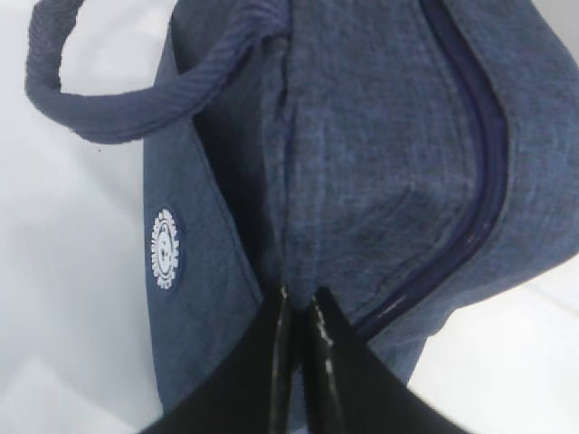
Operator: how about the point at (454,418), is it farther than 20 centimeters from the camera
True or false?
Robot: True.
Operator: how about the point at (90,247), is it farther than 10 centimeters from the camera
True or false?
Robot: True.
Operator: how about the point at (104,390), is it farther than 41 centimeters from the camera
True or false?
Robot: False.
